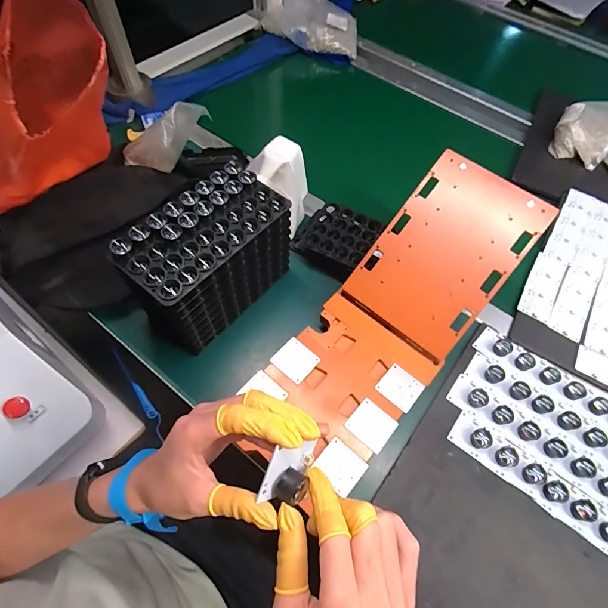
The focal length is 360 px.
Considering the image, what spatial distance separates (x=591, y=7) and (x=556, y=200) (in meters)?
0.835

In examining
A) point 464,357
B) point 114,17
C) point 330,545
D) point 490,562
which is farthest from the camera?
point 114,17

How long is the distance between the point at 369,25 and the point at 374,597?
1.306m

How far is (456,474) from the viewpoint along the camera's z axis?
41.2cm

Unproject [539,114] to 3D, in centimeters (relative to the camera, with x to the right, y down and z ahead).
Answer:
(51.4, -41.1, 78.2)

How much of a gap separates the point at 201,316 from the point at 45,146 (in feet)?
1.492

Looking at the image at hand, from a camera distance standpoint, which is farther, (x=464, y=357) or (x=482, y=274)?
(x=464, y=357)

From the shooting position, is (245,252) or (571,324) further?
(571,324)

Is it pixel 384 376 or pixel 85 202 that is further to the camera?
pixel 85 202

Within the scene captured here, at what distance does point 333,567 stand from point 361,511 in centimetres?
3.5

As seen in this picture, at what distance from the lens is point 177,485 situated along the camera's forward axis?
24.9 centimetres

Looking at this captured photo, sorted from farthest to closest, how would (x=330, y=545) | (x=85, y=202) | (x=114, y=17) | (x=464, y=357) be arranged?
1. (x=114, y=17)
2. (x=85, y=202)
3. (x=464, y=357)
4. (x=330, y=545)

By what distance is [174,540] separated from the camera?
51.9 centimetres

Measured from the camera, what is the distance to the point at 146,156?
61.2cm

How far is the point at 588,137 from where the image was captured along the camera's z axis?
684 mm

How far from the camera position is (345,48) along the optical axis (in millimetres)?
844

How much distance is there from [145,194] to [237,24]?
0.621 meters

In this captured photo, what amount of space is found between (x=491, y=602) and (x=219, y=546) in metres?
0.365

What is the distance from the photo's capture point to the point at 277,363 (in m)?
0.447

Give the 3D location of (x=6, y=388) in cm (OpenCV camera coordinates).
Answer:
(-41.2, 11.9, 50.6)

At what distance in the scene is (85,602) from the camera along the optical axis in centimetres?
33.1

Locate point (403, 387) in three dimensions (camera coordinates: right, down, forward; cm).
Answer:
(12.3, 10.4, 43.8)

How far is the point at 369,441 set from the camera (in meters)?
0.405
